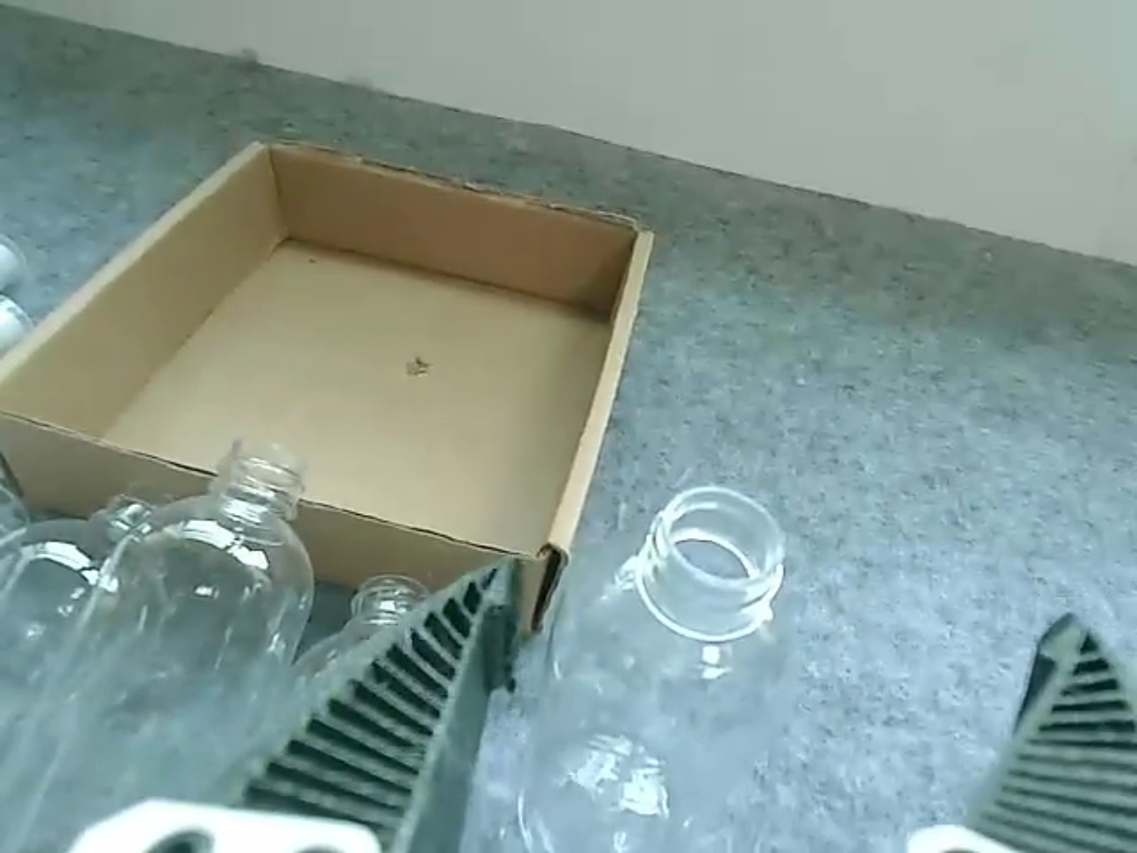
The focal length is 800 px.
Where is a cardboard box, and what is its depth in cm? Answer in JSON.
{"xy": [404, 327], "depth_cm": 29.6}
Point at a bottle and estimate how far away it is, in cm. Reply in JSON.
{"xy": [697, 701], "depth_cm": 21.2}
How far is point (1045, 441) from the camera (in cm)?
31.2
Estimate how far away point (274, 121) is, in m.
0.39
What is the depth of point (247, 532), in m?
0.18
